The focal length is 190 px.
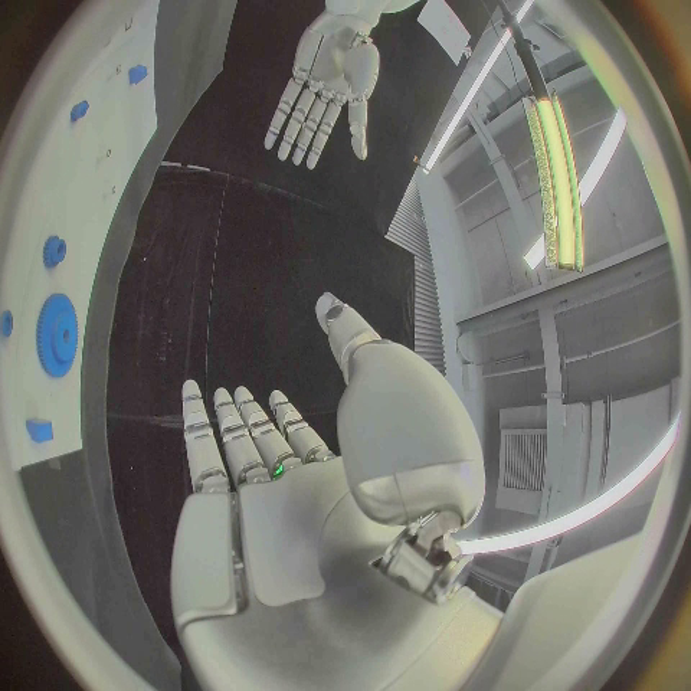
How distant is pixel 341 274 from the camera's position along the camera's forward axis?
0.915m

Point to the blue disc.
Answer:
[58, 336]

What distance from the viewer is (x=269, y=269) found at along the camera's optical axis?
76.4cm

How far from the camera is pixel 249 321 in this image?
72.6 centimetres

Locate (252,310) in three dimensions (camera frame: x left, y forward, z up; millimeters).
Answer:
(349, 731, 112)

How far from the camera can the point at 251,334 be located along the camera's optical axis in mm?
727

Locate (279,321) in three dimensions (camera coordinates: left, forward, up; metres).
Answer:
(0.246, 0.781, 0.077)

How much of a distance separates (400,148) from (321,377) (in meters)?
1.006

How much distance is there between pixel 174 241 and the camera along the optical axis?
0.565m

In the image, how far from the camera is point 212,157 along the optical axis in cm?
59.5

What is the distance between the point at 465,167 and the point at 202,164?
2.975 metres

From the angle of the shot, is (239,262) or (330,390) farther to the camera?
(330,390)

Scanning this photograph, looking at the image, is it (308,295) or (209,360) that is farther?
(308,295)

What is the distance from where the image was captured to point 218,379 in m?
0.665

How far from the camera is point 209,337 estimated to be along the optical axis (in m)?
0.649

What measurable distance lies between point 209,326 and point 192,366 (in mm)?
144

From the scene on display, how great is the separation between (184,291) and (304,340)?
52.5cm

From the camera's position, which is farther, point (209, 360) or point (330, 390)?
point (330, 390)
